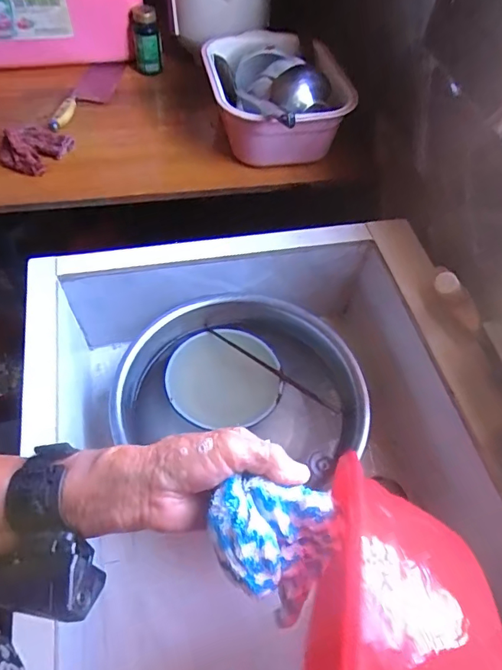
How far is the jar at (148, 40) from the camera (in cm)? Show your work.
Edge pixels: (141, 4), (151, 75)
Real size ≈ 14.0 cm
Size in pixels = √((151 − 141)² + (75 − 4)²) = 72 px
Focal length ≈ 460 px
Distance = focal length × real size / size in pixels = 460 × 14.0 / 72 = 89.4 cm
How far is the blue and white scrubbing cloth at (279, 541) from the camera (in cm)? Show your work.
Edge pixels: (279, 484), (279, 627)
Real size ≈ 9.5 cm
Size in pixels = 627 − 484 = 143 px
Distance = focal length × real size / size in pixels = 460 × 9.5 / 143 = 30.6 cm
